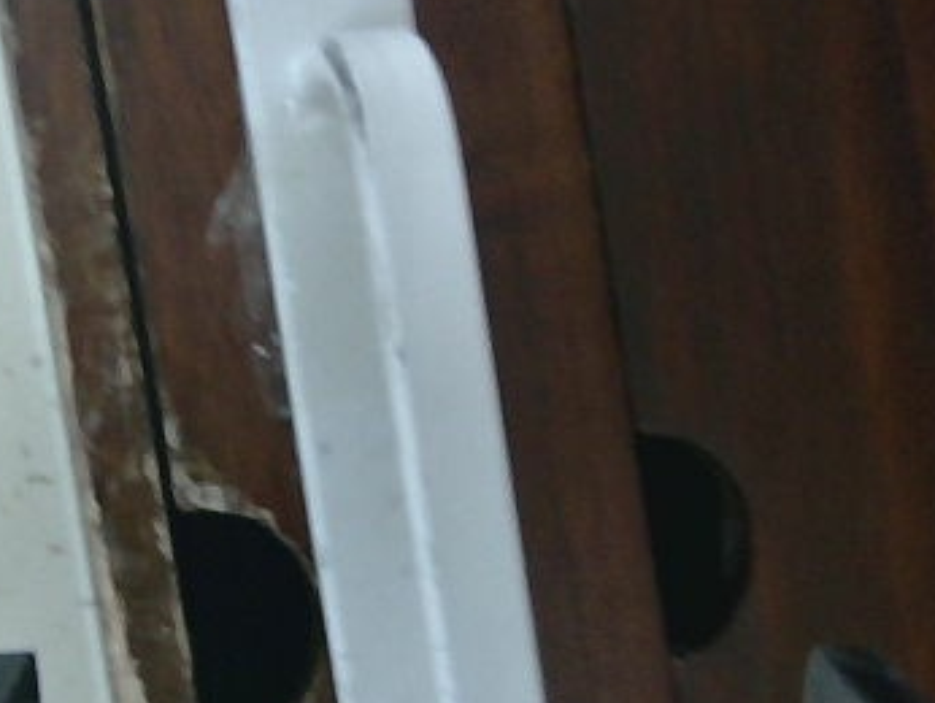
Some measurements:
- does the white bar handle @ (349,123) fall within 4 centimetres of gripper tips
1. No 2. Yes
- 1
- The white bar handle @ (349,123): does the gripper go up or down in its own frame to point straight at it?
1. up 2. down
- 1
